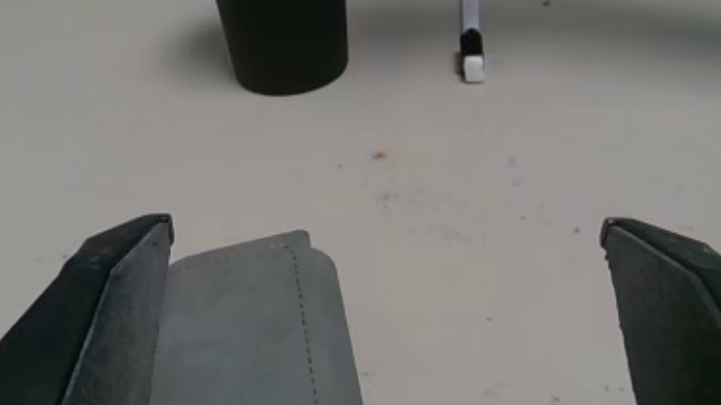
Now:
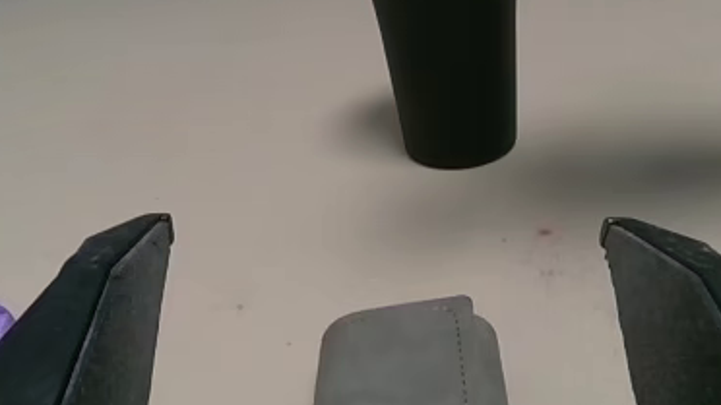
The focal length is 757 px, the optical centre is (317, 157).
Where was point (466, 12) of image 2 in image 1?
out of view
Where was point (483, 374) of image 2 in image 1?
[324, 311]
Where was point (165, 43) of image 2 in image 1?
out of view
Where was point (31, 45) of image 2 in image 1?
out of view
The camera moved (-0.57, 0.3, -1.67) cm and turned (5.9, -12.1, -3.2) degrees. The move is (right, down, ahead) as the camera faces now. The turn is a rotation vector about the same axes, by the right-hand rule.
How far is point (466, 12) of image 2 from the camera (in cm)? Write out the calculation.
Same point in image 1: out of view, so can't triangulate
Estimated depth ≈ 34.3 cm
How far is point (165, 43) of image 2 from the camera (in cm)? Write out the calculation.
Same point in image 1: out of view, so can't triangulate
Estimated depth ≈ 69.4 cm
